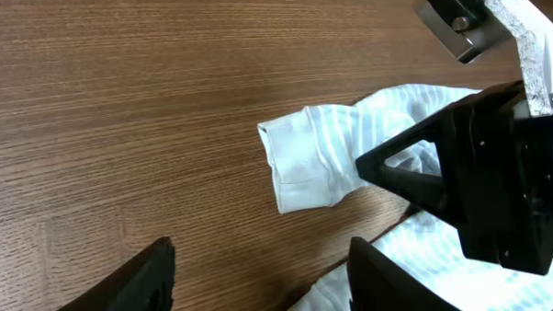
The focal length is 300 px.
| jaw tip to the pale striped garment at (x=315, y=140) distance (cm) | 13 |
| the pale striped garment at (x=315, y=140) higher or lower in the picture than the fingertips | higher |
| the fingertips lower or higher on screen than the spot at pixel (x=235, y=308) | higher |
